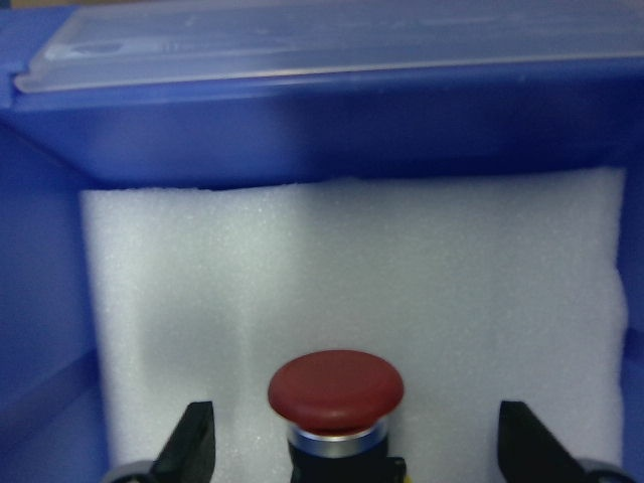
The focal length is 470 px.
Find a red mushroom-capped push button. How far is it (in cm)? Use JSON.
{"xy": [327, 391], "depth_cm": 12.5}
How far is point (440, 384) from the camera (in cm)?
15.3
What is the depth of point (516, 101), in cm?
11.6
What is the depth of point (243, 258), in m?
0.15
